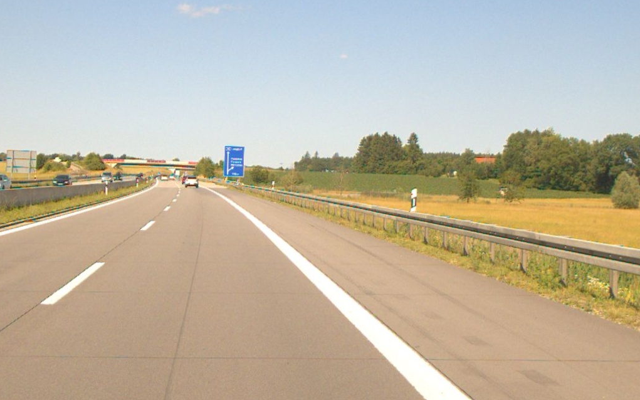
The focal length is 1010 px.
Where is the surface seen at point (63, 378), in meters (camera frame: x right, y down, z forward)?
(-1.95, 1.30, 7.63)

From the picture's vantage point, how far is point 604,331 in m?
10.6

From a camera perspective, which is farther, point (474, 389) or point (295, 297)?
point (295, 297)

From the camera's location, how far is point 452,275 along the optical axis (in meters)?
16.6

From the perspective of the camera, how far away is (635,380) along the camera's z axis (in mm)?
8067

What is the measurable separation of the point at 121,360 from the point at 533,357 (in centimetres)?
355

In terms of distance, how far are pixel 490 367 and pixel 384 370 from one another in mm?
910

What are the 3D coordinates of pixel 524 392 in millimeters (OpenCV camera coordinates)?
(1480, 1332, 7537)

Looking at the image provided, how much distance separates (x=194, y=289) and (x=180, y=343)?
4.41 metres

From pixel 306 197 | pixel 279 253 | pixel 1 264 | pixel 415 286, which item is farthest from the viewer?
pixel 306 197

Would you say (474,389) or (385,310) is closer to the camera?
(474,389)

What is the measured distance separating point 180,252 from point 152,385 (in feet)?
43.6

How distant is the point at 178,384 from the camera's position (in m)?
7.51

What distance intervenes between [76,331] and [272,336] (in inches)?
76.6

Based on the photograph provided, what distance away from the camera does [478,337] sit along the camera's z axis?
1010 cm

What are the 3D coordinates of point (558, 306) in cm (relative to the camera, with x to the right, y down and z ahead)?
(289, 124, 1267)

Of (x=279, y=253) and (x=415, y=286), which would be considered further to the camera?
(x=279, y=253)

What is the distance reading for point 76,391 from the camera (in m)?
7.11

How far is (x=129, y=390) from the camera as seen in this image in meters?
7.20

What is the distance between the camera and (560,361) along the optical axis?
893cm

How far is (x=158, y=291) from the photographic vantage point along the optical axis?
1383 centimetres

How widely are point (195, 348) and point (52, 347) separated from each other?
4.24 ft

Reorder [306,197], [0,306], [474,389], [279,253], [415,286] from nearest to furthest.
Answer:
[474,389], [0,306], [415,286], [279,253], [306,197]
